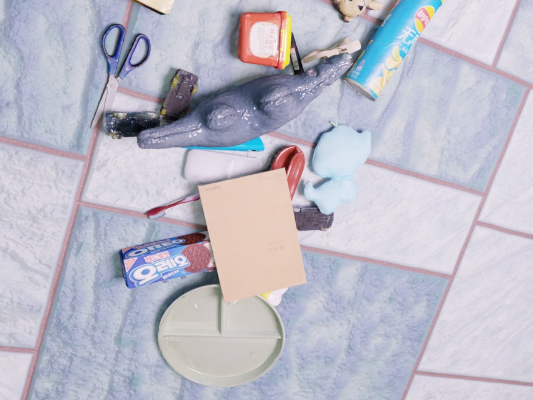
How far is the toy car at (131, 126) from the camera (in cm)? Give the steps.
Edges: (103, 125), (160, 125)
Physical span: about 9.0 cm
Span in pixels = 160 - 103 = 57 px
Focal length: about 560 px
Distance from the camera = focal length * physical span / span in pixels = 560 * 9.0 / 57 = 88.4 cm
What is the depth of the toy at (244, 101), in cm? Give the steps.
Edges: (138, 144), (351, 65)
Physical span: about 36.3 cm
Span in pixels = sqrt((351 - 138)^2 + (144 - 65)^2) = 227 px
Distance from the camera = focal length * physical span / span in pixels = 560 * 36.3 / 227 = 89.6 cm
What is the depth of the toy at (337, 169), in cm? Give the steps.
Edges: (348, 126), (321, 213)
Physical span: about 16.7 cm
Span in pixels = sqrt((348 - 321)^2 + (213 - 126)^2) = 91 px
Distance from the camera = focal length * physical span / span in pixels = 560 * 16.7 / 91 = 102.8 cm
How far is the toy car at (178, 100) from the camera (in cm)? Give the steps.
Edges: (183, 69), (162, 124)
Physical span: about 9.5 cm
Span in pixels = sqrt((183 - 162)^2 + (124 - 69)^2) = 59 px
Distance from the camera = focal length * physical span / span in pixels = 560 * 9.5 / 59 = 90.2 cm
